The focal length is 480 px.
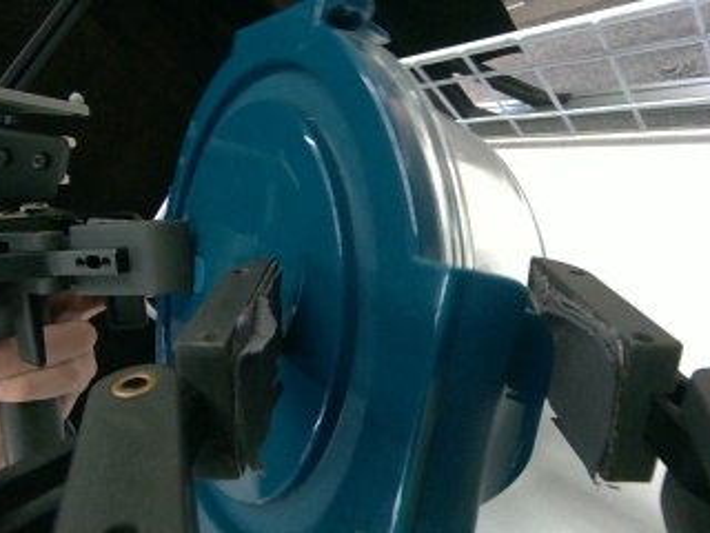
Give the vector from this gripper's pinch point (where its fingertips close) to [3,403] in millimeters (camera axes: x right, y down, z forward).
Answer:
(-156, 50, 88)

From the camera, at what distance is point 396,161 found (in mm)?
80

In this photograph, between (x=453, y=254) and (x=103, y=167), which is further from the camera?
(x=103, y=167)

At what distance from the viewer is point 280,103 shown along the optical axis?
123 mm

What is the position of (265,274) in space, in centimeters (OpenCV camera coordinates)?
(-1.6, 0.1, 8.9)

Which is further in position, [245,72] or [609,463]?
[245,72]

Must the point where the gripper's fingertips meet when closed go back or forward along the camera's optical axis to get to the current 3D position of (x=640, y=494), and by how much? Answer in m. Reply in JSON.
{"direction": "forward", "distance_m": 0.160}

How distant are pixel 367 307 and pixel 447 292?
17mm

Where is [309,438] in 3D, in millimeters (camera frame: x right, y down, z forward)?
(-9, 32, 91)

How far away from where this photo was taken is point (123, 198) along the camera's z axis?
1.12 metres

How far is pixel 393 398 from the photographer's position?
0.245 ft

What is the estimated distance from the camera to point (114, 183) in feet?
3.62

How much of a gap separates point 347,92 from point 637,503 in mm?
294

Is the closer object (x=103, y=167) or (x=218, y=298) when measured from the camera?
(x=218, y=298)

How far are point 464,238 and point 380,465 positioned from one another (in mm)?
38

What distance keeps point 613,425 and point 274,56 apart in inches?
4.30

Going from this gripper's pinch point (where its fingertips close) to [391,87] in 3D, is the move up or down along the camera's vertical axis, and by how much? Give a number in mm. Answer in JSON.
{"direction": "up", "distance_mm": 39}

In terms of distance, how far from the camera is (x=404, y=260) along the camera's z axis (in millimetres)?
76

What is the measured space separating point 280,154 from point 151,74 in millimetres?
1163

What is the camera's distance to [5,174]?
0.667ft

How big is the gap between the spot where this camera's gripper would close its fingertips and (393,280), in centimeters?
3.5

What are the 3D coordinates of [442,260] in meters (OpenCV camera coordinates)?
(0.013, -0.001, 0.074)

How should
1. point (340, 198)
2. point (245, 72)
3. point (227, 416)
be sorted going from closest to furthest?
point (227, 416)
point (340, 198)
point (245, 72)

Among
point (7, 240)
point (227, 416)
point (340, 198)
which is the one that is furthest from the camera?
point (7, 240)

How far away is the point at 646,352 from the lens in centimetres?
6.4

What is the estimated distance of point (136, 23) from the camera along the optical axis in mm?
1068
